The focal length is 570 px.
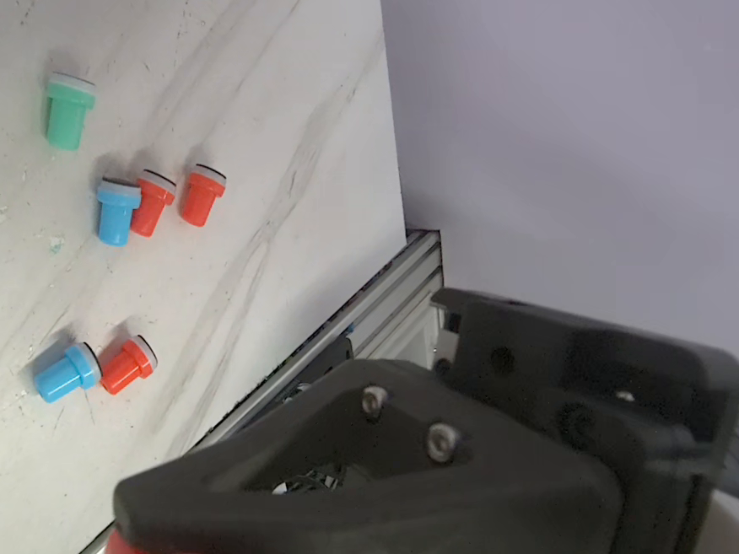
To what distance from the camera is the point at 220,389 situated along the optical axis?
0.44m

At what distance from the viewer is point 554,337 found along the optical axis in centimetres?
13.3

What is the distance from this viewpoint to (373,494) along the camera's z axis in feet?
0.33

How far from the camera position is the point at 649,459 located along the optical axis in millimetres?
109

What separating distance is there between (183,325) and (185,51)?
0.18 meters

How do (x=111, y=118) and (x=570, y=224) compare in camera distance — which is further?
(x=570, y=224)

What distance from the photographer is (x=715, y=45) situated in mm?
562

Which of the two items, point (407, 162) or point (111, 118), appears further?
point (407, 162)

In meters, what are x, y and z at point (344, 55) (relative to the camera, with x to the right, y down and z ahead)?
(-0.029, -0.185, 0.544)

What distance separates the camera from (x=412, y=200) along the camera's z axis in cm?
74.0

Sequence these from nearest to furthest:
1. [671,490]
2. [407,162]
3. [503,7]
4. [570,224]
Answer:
[671,490], [503,7], [570,224], [407,162]

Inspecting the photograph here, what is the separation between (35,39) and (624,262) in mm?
576

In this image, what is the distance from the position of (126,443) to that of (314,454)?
0.28m

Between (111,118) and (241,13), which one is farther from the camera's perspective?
(241,13)

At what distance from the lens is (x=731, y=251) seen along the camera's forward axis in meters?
0.62

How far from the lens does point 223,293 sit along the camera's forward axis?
0.43 meters

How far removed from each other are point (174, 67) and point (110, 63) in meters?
0.05

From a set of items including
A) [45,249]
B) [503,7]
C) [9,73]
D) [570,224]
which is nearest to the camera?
[9,73]

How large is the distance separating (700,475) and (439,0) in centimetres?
58.9

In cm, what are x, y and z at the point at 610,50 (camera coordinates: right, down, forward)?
(19.2, -17.9, 59.3)

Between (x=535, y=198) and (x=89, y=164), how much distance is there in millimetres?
485

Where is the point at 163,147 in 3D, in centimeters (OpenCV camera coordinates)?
(-13.8, -8.2, 36.8)

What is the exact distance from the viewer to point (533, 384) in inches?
5.30
